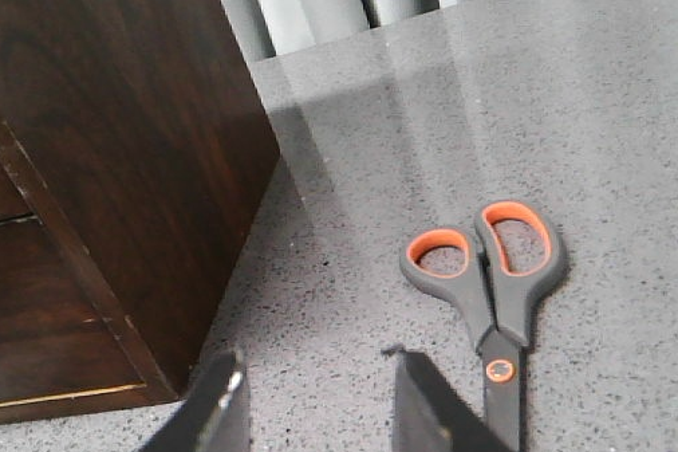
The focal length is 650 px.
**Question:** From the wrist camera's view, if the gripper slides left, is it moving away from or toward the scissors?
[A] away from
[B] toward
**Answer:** [A] away from

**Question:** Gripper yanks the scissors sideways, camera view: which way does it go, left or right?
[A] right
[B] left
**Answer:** [B] left

